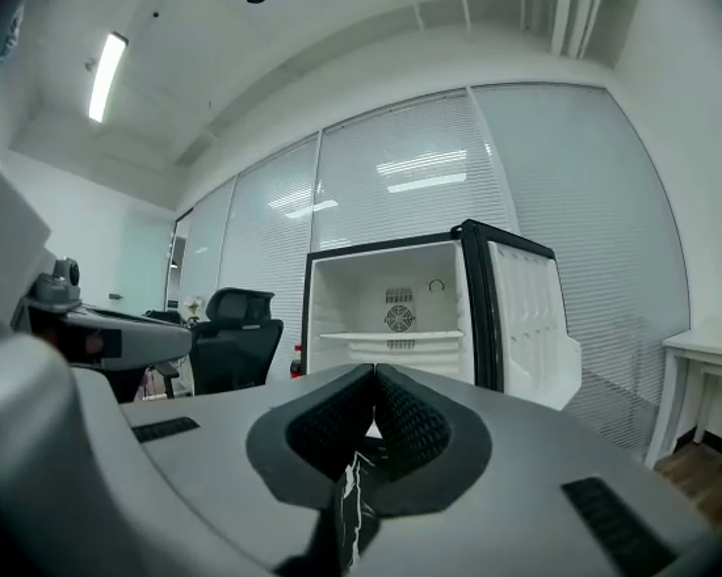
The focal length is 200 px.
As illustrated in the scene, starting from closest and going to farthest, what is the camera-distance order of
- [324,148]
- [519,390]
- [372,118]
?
[519,390] → [372,118] → [324,148]

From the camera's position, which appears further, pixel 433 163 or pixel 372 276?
pixel 433 163

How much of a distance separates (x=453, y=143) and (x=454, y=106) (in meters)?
0.32

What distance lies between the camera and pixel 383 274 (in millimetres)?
624

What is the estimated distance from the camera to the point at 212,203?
6.241ft

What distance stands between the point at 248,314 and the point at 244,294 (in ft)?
0.32

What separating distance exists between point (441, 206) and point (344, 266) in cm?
62.8

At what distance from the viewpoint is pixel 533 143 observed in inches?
25.23

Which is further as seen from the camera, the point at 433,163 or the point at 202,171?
the point at 202,171

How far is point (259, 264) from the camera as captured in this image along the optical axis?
4.492ft

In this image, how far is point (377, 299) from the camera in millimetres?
661

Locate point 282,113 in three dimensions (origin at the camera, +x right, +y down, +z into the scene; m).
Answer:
(-0.831, -1.756, 1.516)

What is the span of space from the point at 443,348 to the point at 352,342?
296 mm

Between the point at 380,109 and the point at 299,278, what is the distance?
126.7cm

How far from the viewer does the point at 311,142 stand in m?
1.29

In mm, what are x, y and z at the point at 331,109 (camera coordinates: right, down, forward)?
(-262, -1429, 1229)

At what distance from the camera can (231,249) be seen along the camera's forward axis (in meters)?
1.56

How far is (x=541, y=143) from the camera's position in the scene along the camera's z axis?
622 mm

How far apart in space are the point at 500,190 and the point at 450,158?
1.036 ft

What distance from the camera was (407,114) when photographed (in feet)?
3.17

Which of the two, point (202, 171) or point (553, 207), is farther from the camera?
point (202, 171)

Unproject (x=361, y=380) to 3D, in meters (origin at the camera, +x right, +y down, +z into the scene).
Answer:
(0.000, 0.045, 0.093)

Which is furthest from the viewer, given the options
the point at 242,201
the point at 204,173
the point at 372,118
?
the point at 204,173
